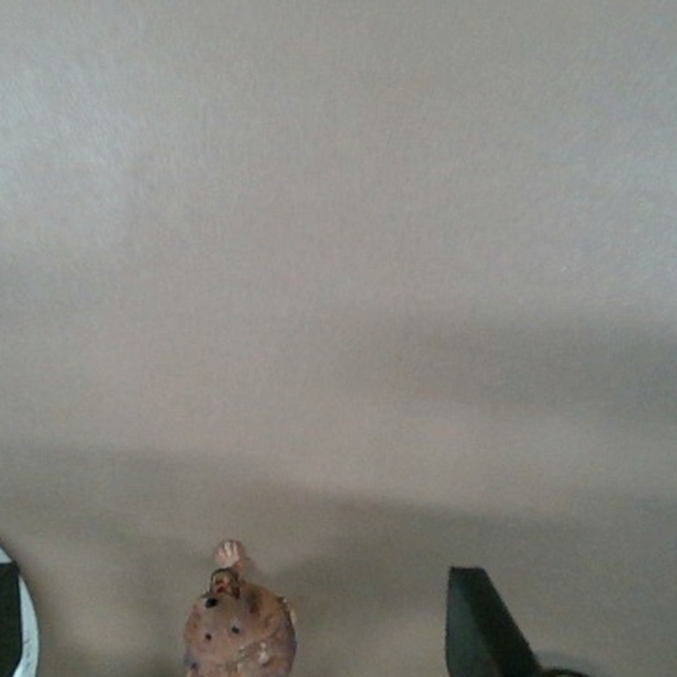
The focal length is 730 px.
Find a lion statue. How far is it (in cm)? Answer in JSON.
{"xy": [234, 651], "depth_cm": 19.8}
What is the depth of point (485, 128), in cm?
24.2
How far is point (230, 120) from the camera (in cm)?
24.8
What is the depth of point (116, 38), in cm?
24.7
